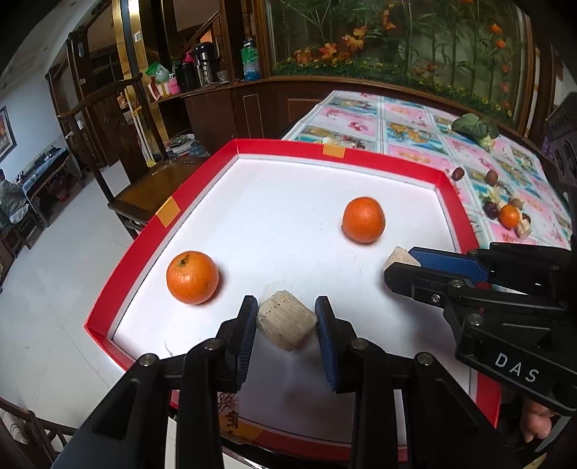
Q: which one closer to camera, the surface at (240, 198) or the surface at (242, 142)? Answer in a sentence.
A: Between the surface at (240, 198) and the surface at (242, 142), the one closer to the camera is the surface at (240, 198).
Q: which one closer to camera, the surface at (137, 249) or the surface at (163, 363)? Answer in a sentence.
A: Between the surface at (163, 363) and the surface at (137, 249), the nearer to the camera turns out to be the surface at (163, 363).
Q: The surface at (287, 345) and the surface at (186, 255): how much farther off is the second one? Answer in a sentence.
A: The surface at (186, 255) sits deeper in the scene than the surface at (287, 345), by 27 millimeters.
